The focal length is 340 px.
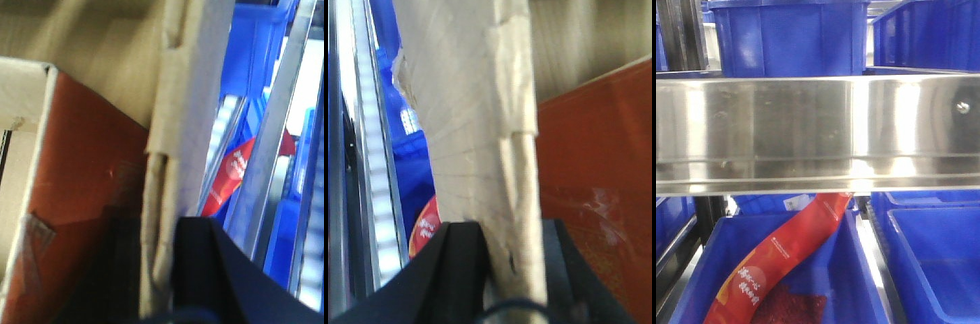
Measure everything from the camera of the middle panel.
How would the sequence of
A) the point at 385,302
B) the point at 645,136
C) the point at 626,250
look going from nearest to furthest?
the point at 385,302 < the point at 645,136 < the point at 626,250

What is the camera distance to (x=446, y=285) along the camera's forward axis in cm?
7.9

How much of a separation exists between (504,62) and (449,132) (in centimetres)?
7.1

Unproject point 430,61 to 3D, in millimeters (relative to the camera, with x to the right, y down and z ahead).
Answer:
(-25, -43, 145)

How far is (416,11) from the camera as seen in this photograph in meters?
0.148

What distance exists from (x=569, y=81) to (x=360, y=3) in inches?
19.32

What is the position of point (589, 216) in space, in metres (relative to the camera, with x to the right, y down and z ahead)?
(0.064, 0.035, 0.220)

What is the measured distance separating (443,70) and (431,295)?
0.082 m

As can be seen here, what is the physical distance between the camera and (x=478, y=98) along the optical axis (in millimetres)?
91

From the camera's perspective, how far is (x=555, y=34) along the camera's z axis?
307 millimetres

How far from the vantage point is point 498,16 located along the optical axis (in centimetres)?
7.3

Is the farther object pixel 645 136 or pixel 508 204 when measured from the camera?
pixel 645 136

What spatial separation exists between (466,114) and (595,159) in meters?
0.111

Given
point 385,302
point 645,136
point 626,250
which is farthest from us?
point 626,250

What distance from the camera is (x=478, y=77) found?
0.087 metres

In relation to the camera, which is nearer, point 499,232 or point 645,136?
point 499,232

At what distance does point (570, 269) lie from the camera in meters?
0.080

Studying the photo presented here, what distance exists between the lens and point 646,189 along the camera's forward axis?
166 mm

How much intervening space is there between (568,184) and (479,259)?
0.504 ft

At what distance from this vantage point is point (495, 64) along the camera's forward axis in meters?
0.075

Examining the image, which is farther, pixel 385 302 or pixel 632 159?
pixel 632 159

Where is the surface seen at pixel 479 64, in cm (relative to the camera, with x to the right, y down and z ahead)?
(-0.3, -2.4, 8.5)

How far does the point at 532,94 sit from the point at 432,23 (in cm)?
7.1
